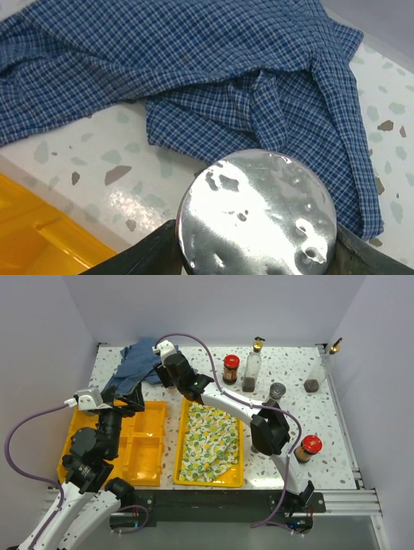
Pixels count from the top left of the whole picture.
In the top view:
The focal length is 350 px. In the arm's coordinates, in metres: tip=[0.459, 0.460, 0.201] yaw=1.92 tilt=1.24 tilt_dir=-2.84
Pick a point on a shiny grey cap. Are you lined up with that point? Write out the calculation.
Shiny grey cap: at (257, 230)
Going straight down, the gripper lands at: (254, 229)
Error right in the picture ≈ -0.003 m
Error up in the picture ≈ -0.008 m
Picture right, in the arm's axes = (cos(yaw), sin(yaw)) = (cos(1.92), sin(1.92)) = (-0.342, 0.940)
Picture up, in the arm's axes = (-sin(yaw), cos(yaw)) = (-0.940, -0.342)
Move = error right × picture right + error up × picture up = -0.003 × (-0.342, 0.940) + (-0.008) × (-0.940, -0.342) = (0.009, 0.000) m
New position = tip + move = (0.459, 0.460) + (0.009, 0.000) = (0.468, 0.460) m
Distance to move = √(0.009² + 0.000²) = 0.009 m
Lined up (within 0.02 m)? 0.009 < 0.02, so yes
